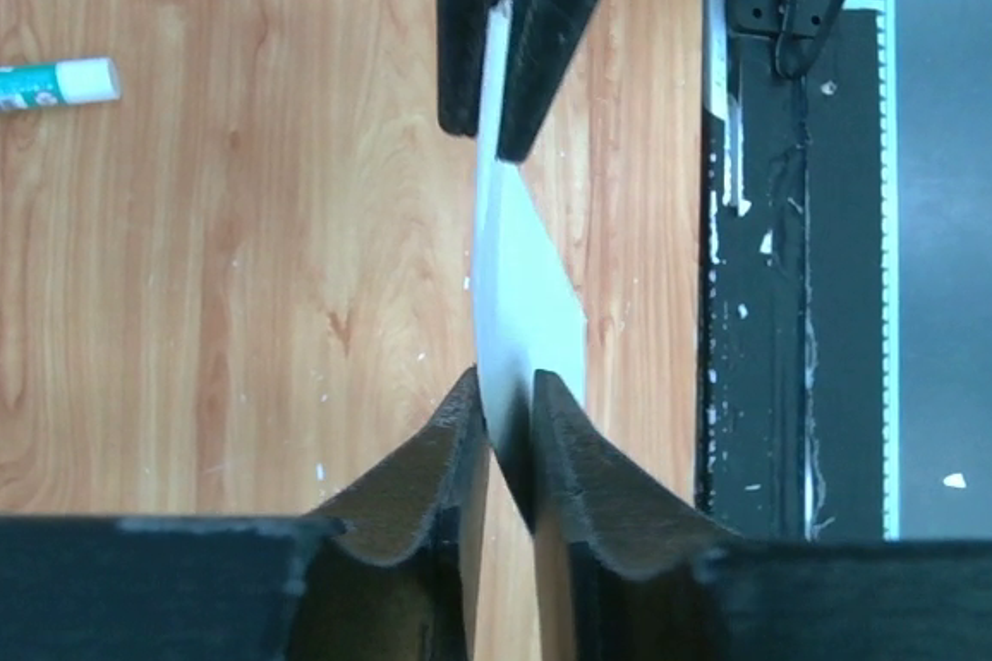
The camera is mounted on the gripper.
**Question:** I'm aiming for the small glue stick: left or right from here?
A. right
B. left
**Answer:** B

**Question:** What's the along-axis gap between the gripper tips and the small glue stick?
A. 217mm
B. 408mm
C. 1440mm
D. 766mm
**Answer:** A

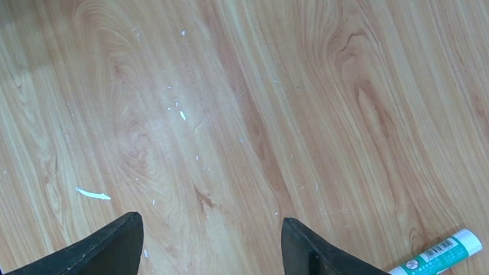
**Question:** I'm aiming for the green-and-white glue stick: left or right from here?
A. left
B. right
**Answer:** B

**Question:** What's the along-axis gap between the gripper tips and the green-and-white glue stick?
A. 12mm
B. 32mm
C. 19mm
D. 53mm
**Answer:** D

